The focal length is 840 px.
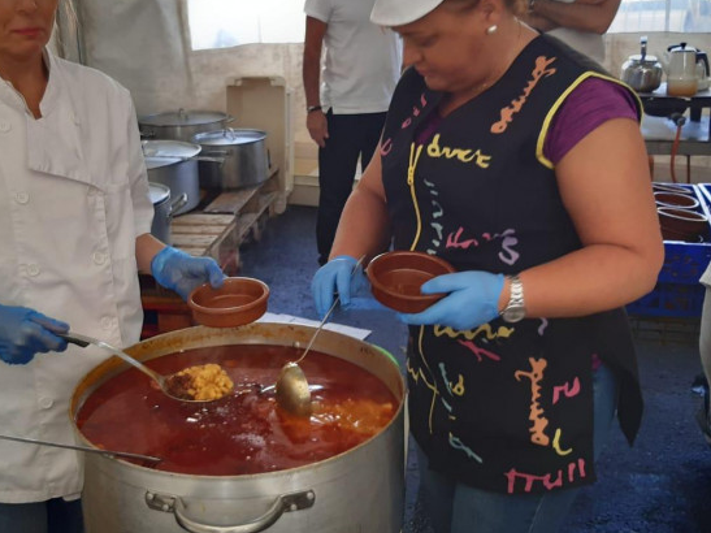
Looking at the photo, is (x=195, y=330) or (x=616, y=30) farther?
(x=616, y=30)

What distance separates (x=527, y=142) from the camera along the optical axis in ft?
5.07

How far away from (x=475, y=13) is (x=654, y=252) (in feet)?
1.76

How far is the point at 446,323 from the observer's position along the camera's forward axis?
153cm

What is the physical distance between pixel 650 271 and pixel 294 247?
4.48 metres

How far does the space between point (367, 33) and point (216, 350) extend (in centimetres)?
342

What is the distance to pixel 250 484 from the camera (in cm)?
116

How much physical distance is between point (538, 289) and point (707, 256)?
2846 millimetres

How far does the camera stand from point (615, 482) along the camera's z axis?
3.33 meters

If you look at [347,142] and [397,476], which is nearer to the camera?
[397,476]

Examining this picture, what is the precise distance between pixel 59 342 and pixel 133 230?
0.42m

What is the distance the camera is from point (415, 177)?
5.61ft

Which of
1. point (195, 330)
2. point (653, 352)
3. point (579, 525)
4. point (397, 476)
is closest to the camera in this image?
point (397, 476)

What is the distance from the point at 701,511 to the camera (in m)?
3.15

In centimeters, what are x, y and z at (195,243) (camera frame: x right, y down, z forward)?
(-90, -13, 463)

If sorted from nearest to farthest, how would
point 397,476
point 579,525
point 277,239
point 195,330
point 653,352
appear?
point 397,476 < point 195,330 < point 579,525 < point 653,352 < point 277,239

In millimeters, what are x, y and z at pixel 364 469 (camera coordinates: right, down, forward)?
(12, 303, 1268)

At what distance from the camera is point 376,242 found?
2.06 m

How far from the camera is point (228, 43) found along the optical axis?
21.1 ft

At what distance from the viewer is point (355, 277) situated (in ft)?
6.29

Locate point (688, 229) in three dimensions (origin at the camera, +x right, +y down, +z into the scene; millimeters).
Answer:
(1608, -185, 4263)

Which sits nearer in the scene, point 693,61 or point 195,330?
point 195,330

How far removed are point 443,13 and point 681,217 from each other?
10.2 feet
